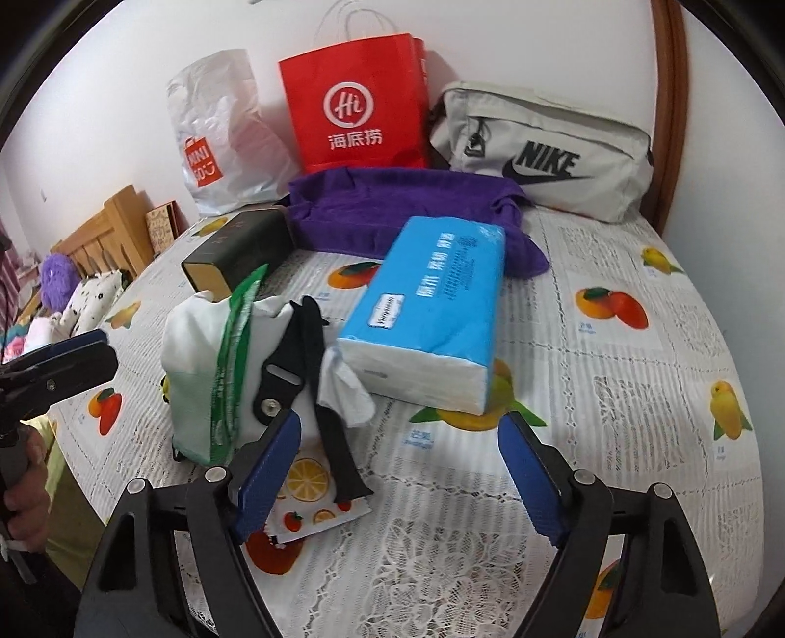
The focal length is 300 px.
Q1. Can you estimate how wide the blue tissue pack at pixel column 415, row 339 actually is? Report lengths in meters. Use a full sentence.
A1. Edge to edge, the blue tissue pack at pixel column 415, row 339 spans 0.08 m.

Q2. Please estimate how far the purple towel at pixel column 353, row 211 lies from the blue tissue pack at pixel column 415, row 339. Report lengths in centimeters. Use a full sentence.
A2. The distance separating the purple towel at pixel column 353, row 211 and the blue tissue pack at pixel column 415, row 339 is roughly 31 cm.

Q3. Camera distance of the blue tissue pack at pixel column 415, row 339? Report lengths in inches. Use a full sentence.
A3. The distance from the camera to the blue tissue pack at pixel column 415, row 339 is 6 in.

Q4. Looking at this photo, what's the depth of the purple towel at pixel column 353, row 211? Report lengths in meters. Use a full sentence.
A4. The purple towel at pixel column 353, row 211 sits 0.41 m from the camera.

